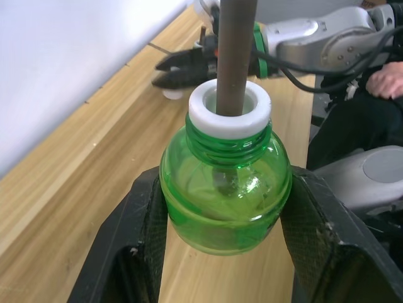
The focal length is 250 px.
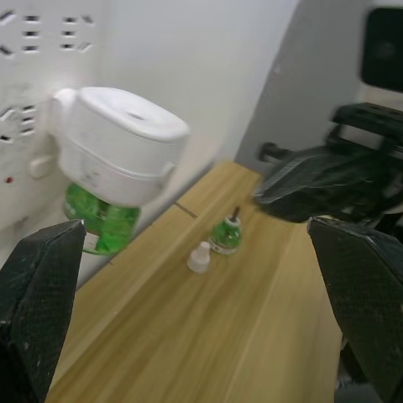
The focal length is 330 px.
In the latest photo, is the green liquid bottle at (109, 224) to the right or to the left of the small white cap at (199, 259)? left
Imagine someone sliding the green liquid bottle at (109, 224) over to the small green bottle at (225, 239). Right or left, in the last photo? right
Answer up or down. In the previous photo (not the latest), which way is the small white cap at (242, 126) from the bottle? up
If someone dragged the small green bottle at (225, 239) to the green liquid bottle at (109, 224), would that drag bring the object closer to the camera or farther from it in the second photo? closer
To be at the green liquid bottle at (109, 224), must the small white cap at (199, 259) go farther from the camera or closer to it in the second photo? closer
